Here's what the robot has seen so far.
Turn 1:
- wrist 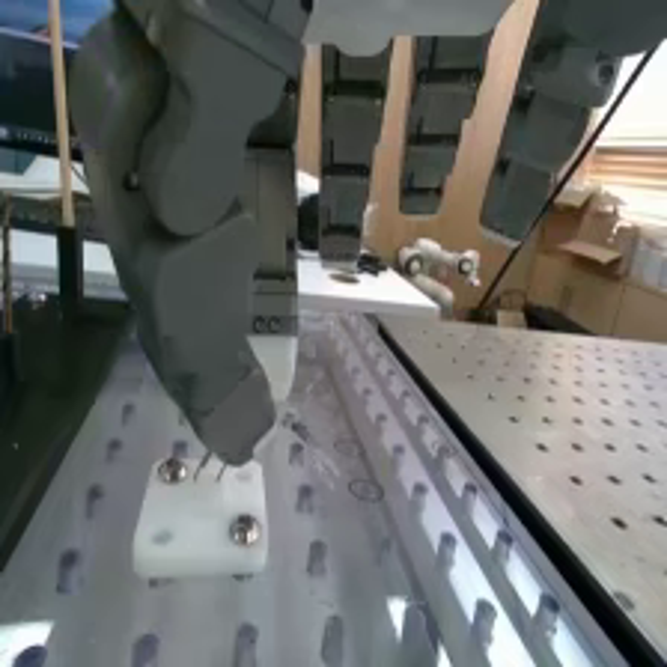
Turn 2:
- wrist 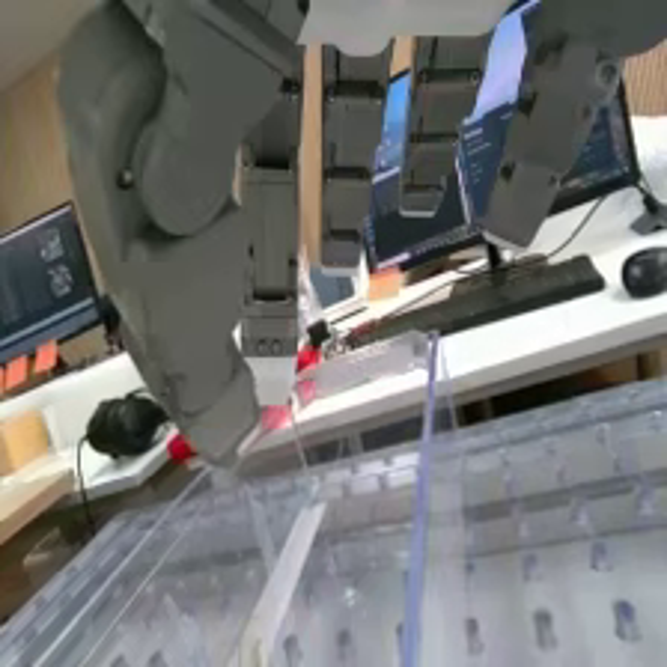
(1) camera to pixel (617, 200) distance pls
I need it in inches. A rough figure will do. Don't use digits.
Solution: thirty-seven inches
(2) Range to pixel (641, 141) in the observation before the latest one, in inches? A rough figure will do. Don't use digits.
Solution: one hundred seven inches
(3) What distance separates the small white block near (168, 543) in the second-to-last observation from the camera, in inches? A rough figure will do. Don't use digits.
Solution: five inches
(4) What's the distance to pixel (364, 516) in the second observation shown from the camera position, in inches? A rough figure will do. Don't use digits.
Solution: nine inches
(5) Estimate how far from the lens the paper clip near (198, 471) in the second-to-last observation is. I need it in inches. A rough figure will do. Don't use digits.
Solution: six inches
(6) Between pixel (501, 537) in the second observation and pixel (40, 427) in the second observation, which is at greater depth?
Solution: pixel (40, 427) in the second observation
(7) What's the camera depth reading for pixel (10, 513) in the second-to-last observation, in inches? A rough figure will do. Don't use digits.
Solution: five inches
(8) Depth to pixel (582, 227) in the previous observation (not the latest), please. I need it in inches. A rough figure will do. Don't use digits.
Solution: one hundred twelve inches
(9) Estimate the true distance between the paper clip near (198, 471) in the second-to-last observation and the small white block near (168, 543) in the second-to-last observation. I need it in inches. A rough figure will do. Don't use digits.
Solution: one inch
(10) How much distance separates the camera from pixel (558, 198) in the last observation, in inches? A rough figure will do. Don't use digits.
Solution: thirty-one inches
